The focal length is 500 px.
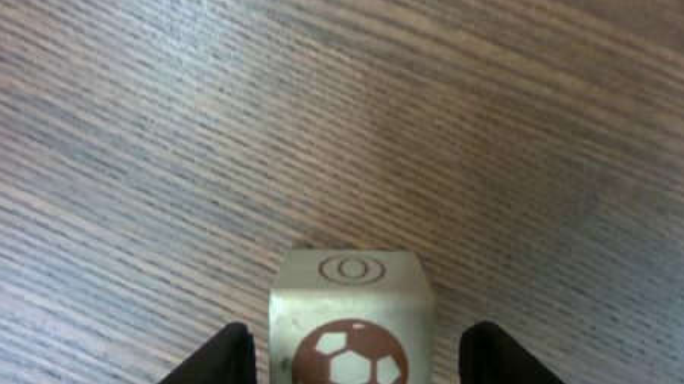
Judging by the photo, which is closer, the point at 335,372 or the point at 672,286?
the point at 335,372

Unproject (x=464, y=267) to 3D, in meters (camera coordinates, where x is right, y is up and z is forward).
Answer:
(0.030, -0.019, 0.121)

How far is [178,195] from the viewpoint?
119 millimetres

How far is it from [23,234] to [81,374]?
1.49 inches

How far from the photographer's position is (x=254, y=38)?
0.368 feet

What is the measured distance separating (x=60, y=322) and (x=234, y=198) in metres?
0.054

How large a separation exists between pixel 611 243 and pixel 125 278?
0.120m

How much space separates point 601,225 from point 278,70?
8.6 cm

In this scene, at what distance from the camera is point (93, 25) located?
0.112 m

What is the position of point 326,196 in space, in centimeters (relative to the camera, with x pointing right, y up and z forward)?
(-0.4, -0.1, 11.8)

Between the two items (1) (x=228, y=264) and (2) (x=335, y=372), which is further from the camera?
(1) (x=228, y=264)

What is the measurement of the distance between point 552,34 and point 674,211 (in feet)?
0.179

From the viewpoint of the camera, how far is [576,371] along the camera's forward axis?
12.6 cm

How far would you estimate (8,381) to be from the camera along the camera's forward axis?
12.9cm

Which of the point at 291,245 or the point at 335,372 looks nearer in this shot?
the point at 335,372

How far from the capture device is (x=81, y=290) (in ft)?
0.406

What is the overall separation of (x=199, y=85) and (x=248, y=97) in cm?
1.1

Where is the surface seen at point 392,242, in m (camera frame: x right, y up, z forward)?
(0.012, -0.012, 0.120)

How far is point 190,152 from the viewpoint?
0.117 meters

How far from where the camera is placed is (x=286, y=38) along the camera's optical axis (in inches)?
4.40

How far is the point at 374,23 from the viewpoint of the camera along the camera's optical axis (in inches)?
4.35
